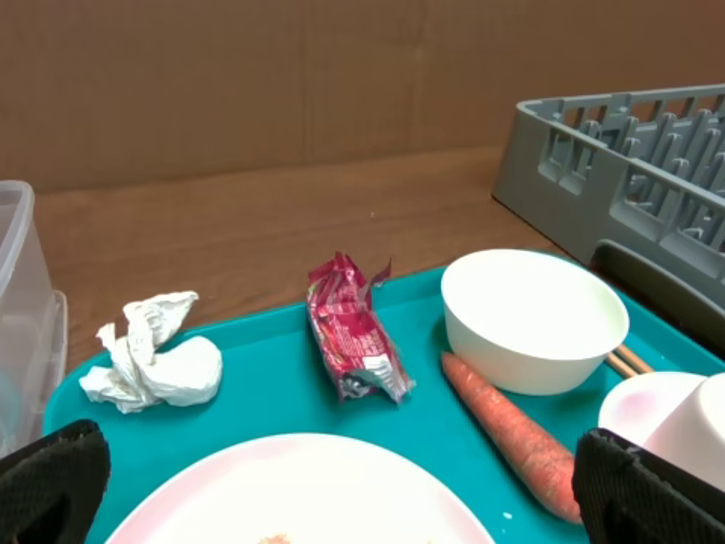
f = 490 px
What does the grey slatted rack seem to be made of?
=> Plastic
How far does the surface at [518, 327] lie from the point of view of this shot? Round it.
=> Approximately 35 cm.
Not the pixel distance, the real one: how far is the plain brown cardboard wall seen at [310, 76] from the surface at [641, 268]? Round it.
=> That's roughly 41 cm.
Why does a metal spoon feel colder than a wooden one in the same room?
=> Metal conducts heat away from your hand faster than wood does.
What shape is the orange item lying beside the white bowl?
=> Long and tapered
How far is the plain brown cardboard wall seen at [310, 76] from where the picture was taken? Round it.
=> It's roughly 58 cm from the lens.
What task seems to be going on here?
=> Clearing a used meal tray
